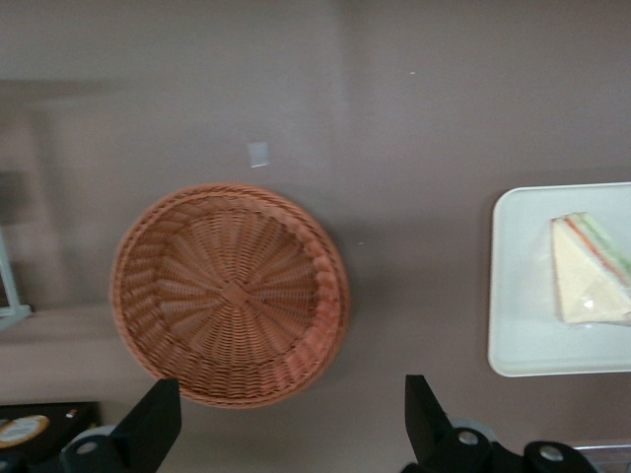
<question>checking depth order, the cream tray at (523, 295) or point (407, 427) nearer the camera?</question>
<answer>point (407, 427)</answer>
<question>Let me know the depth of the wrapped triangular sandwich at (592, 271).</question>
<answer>~0.501 m</answer>
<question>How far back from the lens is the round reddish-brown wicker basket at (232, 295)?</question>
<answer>~0.517 m</answer>
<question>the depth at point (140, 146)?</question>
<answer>~0.495 m</answer>
